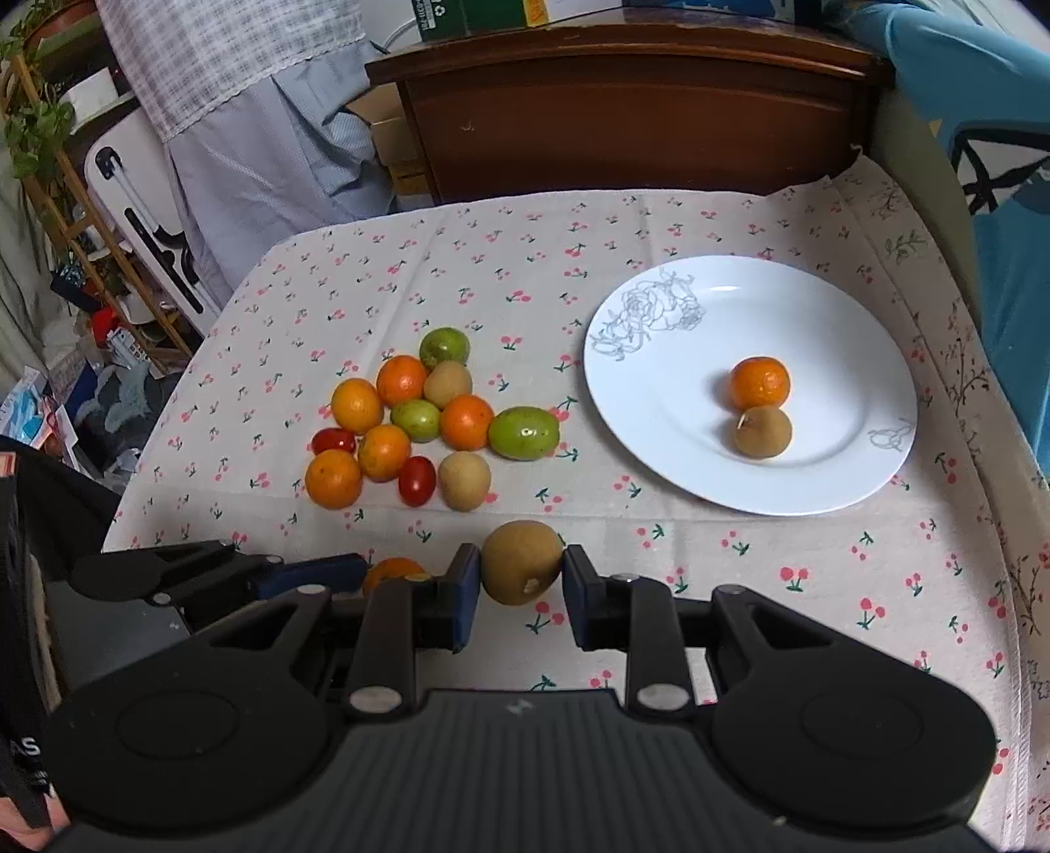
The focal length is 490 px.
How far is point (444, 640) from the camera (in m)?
0.095
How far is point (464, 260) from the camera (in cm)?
38.2
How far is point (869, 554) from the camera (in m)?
0.187
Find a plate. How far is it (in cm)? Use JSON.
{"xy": [656, 407], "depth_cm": 25.5}
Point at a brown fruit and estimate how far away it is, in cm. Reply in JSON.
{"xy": [523, 562], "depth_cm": 14.0}
